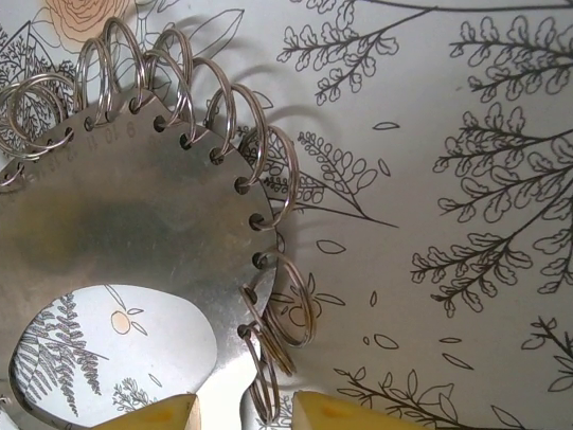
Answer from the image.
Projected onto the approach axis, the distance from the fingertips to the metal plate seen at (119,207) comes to 4.7 cm.
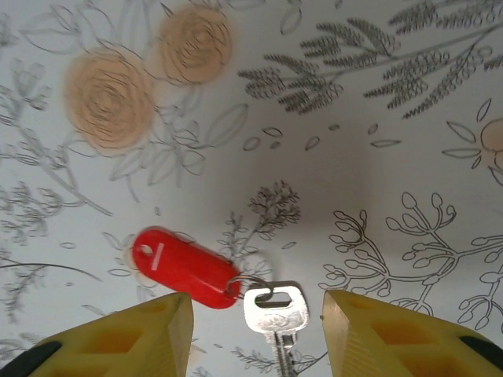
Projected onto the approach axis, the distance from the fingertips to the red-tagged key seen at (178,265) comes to 3.1 cm.
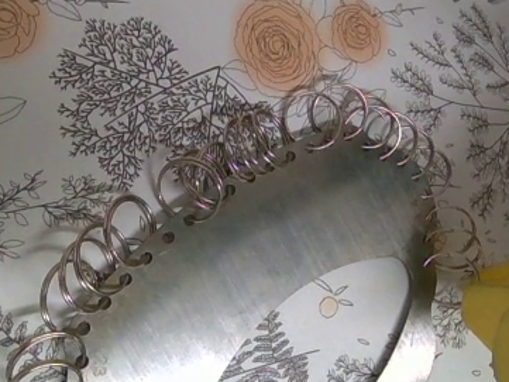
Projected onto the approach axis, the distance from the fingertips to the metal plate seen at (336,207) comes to 11.4 cm.
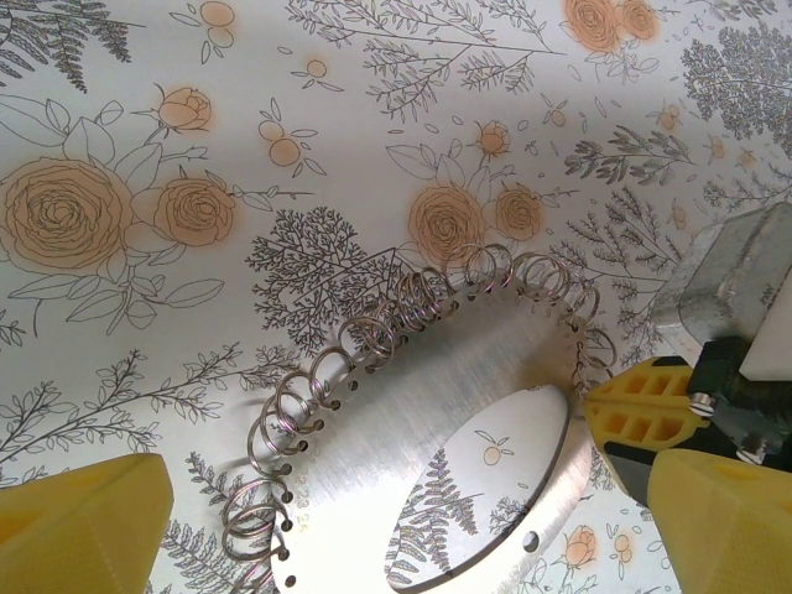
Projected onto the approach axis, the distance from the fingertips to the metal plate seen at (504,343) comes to 12.2 cm.
